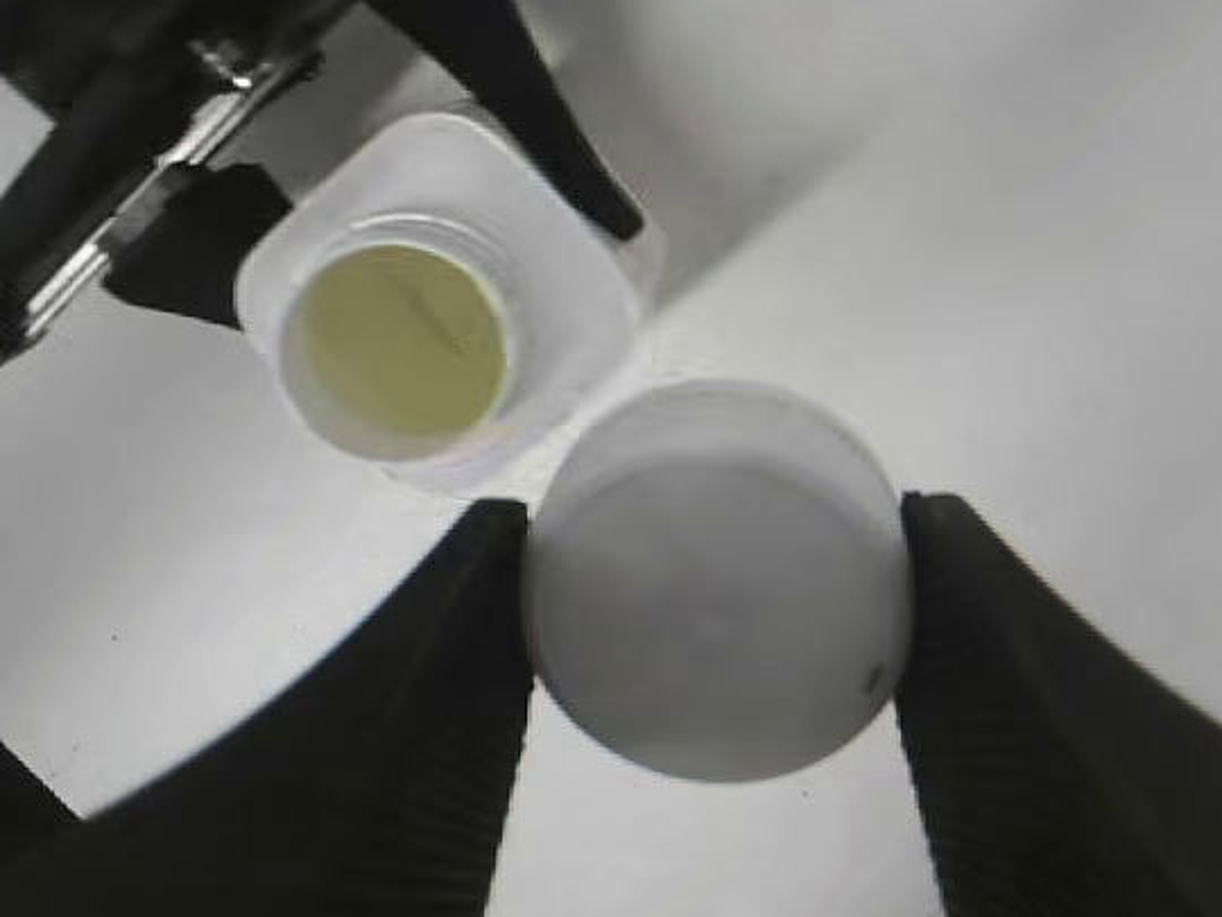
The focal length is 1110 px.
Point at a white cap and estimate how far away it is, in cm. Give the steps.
Location: (720, 576)
Edges: (717, 381), (717, 782)
Size in the image = 782 - 381 = 401 px
Physical size ~ 4.1 cm
Depth = focal length * physical size / size in the image = 1110 * 4.1 / 401 = 11.3 cm
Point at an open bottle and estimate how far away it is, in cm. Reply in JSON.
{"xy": [419, 331], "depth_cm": 16.3}
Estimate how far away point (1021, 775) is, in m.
0.079
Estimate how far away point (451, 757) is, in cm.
8.7
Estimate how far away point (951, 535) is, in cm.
10.5
